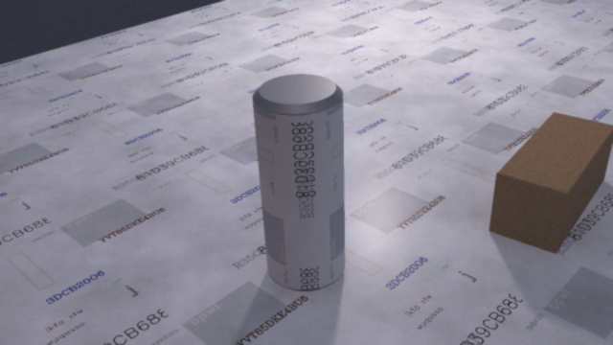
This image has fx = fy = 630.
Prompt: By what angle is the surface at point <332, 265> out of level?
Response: around 90 deg

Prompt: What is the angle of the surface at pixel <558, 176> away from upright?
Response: around 90 deg

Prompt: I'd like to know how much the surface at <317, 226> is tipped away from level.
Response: around 90 deg

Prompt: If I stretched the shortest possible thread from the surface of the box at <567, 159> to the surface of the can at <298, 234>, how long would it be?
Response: around 112 mm

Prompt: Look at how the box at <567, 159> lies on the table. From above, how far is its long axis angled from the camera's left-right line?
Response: around 53 deg

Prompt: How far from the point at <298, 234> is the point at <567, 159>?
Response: around 207 mm

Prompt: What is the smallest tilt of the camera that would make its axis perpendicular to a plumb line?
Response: around 30 deg

